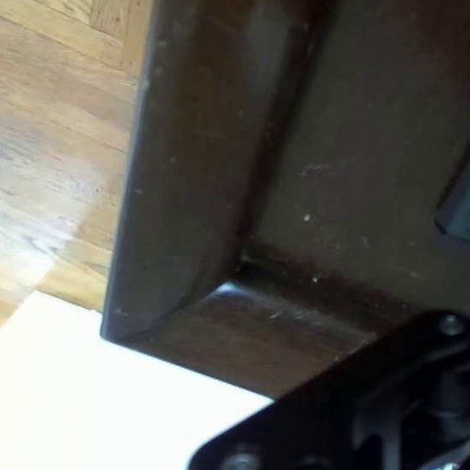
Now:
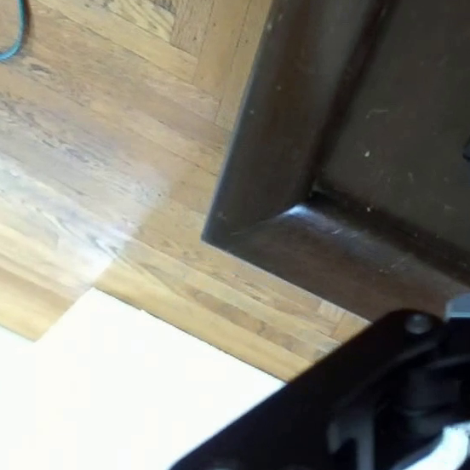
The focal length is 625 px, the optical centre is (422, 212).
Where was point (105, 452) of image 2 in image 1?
[65, 464]
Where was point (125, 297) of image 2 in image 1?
[73, 298]
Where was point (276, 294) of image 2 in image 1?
hidden
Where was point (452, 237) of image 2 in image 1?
[422, 306]
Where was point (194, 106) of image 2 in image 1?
[125, 93]
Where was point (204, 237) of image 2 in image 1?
[105, 333]
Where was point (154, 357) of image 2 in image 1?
[110, 358]
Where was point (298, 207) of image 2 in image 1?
[224, 286]
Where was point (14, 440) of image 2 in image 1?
out of view
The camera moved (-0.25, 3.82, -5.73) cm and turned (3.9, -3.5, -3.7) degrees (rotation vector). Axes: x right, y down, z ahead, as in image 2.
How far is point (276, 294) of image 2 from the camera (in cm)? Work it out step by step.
In image 1: hidden, so can't triangulate
Depth by eye: about 133.1 cm
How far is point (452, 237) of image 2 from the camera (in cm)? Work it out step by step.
In image 1: (422, 306)
Lens distortion: small
Without the rotation = (422, 306) rotated by (-3.9, 3.5, 3.7) degrees = (453, 351)
Shift in y = 351 - 237 = 114 px
Pixels from centre = 351 - 212 = 139 px
Depth = (focal length * move down - pixels from centre * move ahead) / shift = (625 * 3.82 - 139 * (-5.73)) / 114 = (2387.5 - (-796.47)) / 114 = 3183.97 / 114 = 27.9 cm
